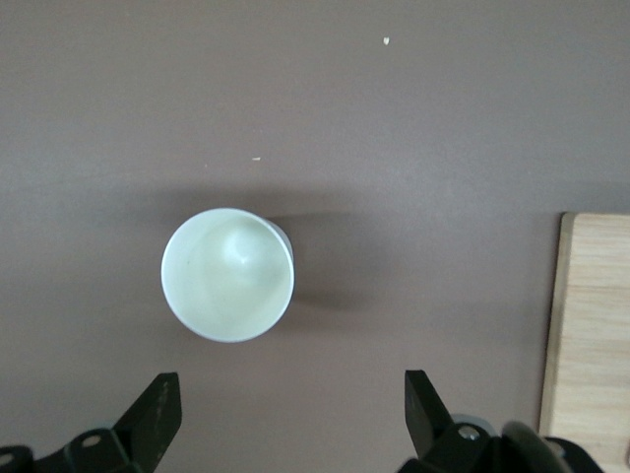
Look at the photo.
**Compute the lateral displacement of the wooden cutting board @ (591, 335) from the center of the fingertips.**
21.1 centimetres to the right.

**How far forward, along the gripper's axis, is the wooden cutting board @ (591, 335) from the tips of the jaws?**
Around 10.6 centimetres.

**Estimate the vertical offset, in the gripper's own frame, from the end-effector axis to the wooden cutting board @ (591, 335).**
2.4 centimetres down.

